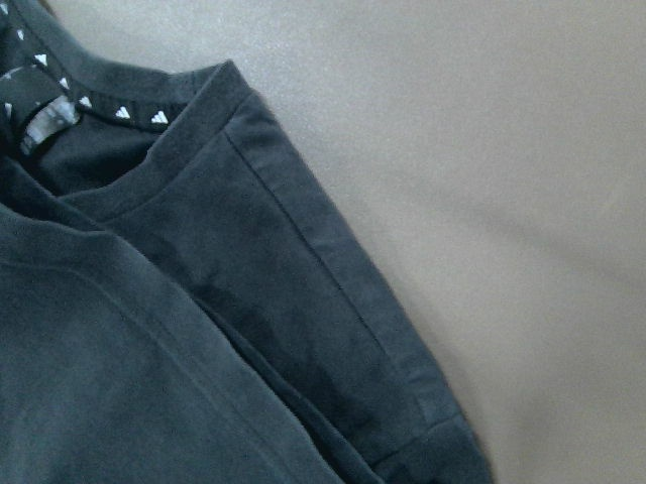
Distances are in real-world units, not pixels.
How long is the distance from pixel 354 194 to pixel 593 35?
3.84 inches

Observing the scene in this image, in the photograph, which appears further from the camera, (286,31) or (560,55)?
(286,31)

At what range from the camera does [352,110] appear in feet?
0.58

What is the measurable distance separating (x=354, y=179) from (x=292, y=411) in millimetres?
85

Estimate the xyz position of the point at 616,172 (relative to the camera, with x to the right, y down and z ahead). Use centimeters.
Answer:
(9.5, -2.2, 15.2)

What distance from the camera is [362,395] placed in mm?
161

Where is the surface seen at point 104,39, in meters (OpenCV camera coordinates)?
(-0.098, -0.089, 0.207)

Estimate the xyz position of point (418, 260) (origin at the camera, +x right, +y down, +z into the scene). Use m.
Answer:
(0.033, 0.007, 0.163)

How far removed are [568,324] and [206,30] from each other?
17.8 cm

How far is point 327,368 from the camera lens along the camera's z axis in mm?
165

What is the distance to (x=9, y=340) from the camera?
17.9 cm

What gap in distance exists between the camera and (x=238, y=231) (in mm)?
181

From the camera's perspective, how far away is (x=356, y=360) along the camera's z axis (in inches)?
6.43

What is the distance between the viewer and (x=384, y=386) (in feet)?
0.53

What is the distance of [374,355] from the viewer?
16.2 centimetres

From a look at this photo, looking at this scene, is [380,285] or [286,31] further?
[286,31]

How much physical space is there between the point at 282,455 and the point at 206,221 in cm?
9.0

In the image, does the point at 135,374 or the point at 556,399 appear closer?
the point at 556,399

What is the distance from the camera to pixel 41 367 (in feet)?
0.59

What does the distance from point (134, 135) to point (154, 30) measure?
48 millimetres

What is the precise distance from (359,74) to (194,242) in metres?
0.09
